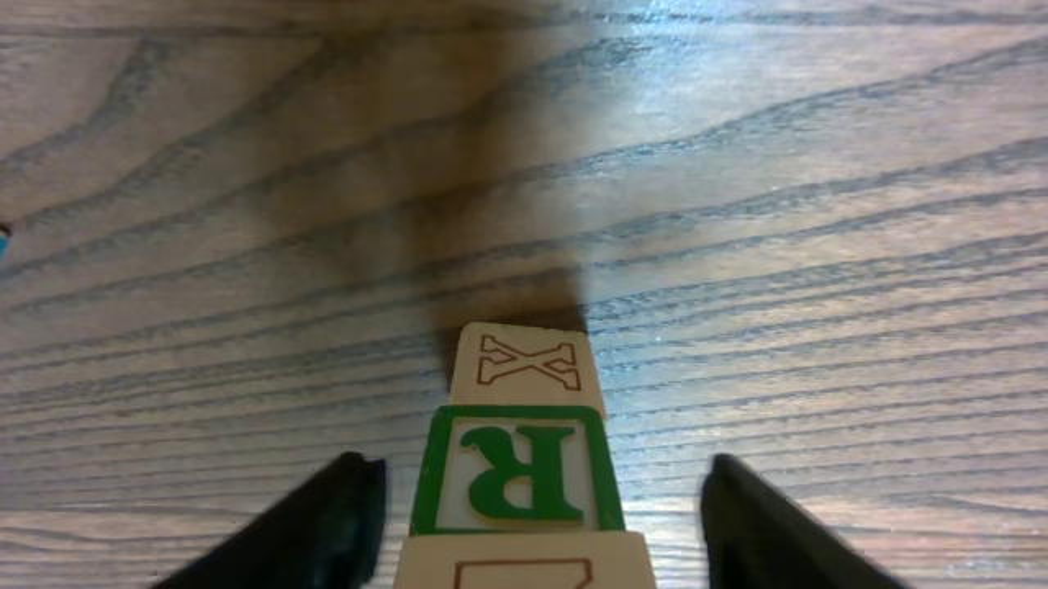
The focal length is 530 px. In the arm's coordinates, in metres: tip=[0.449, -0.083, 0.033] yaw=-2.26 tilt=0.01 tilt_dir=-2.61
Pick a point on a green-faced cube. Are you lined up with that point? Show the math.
Green-faced cube: at (518, 473)
Spot straight below the gripper: (521, 367)
Offset right in the image ≈ 0.000 m
Offset up in the image ≈ 0.011 m (as if seen from straight overhead; perspective puts the point's pixel below the landing spot)
Image right, in the arm's axes = (cos(yaw), sin(yaw)) = (cos(-2.26), sin(-2.26)) = (-0.636, -0.772)
Image up, in the arm's axes = (-sin(yaw), cos(yaw)) = (0.772, -0.636)
Move = offset right · image right + offset up · image up = 0.000 · (-0.636, -0.772) + 0.011 · (0.772, -0.636) = (0.008, -0.007) m
Goal = tip + move = (0.449, -0.083) + (0.008, -0.007) = (0.457, -0.090) m
Distance to move = √(0.008² + (-0.007)²) = 0.011 m
Lined up (within 0.02 m)? 0.011 < 0.02, so yes
